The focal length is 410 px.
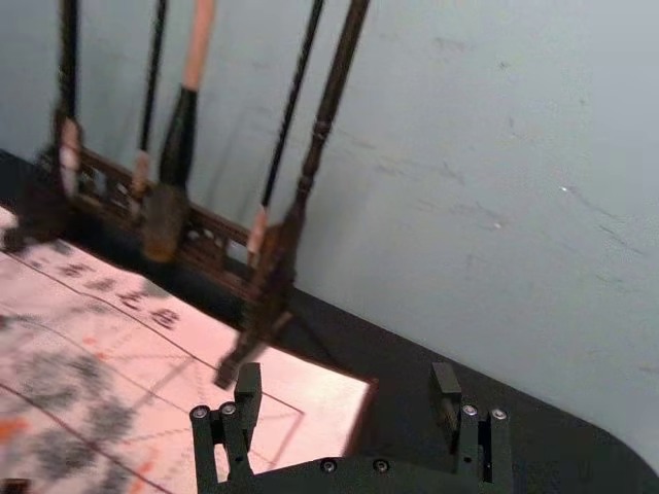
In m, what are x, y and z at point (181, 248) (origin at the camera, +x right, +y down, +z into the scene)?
(-0.126, 0.001, 0.352)

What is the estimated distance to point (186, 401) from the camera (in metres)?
0.290

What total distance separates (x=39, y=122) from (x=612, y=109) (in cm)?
64.8

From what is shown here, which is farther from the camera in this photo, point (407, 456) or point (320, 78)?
point (320, 78)

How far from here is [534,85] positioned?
13.25 inches

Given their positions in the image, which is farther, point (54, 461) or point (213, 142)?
point (213, 142)

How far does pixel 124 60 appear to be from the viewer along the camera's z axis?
1.515ft

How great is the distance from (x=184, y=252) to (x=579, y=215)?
0.347m

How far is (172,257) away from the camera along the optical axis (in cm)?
34.8

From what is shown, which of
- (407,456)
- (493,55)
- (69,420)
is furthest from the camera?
(493,55)

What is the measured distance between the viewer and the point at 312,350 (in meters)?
0.376

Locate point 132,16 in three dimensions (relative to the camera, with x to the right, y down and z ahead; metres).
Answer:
(-0.214, -0.254, 0.442)

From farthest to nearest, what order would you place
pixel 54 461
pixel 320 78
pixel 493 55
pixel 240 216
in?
pixel 240 216, pixel 320 78, pixel 493 55, pixel 54 461

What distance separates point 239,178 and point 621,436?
475 millimetres

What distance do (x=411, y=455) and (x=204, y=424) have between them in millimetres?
224

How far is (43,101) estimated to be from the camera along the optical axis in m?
0.520

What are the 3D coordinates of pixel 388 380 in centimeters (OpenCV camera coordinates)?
(5.6, 12.2, 37.0)

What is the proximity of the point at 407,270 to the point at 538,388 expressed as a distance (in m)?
0.180

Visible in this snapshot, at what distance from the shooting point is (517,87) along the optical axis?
34.1 centimetres

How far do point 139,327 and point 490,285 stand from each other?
32.5cm

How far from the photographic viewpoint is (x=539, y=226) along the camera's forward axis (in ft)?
1.206

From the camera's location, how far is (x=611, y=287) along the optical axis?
0.363 metres

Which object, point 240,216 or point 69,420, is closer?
point 69,420
